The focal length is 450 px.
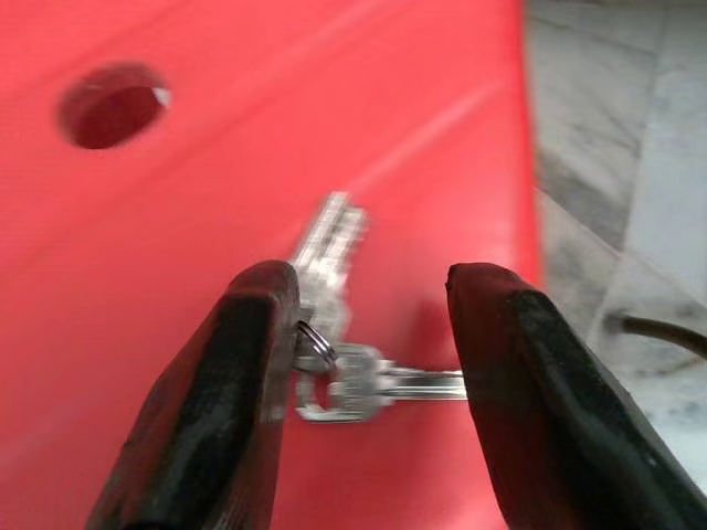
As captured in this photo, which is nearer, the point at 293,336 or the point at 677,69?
the point at 293,336

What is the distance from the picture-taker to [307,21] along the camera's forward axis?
148 mm

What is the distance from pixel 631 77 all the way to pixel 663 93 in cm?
5.7

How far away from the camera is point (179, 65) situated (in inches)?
5.53

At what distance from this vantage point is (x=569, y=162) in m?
0.660

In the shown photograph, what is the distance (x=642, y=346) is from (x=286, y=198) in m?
0.630

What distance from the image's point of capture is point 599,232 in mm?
624

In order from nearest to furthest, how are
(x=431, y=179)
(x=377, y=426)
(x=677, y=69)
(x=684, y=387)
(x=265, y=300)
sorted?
(x=265, y=300) < (x=377, y=426) < (x=431, y=179) < (x=684, y=387) < (x=677, y=69)

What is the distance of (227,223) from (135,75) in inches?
2.52

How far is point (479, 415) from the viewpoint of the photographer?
0.239 ft

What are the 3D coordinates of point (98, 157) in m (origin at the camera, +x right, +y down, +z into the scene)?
(-0.075, -0.031, 0.131)

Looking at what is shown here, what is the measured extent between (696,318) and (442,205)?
645 millimetres

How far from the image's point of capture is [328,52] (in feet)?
0.474

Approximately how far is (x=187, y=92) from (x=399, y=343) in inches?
4.00

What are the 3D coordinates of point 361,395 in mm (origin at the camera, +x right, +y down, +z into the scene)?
(2, 31, 101)

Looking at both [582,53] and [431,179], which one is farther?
[582,53]

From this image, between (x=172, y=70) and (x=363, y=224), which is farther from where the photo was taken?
(x=172, y=70)

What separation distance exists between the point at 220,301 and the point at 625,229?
0.696 metres

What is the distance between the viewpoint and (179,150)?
13.0 centimetres

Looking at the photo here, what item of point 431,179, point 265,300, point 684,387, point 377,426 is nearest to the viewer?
point 265,300

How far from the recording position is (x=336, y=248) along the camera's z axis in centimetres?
11.3

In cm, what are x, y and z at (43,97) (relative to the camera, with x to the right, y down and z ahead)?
(-9.7, -5.2, 13.9)

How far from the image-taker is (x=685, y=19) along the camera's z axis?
31.53 inches
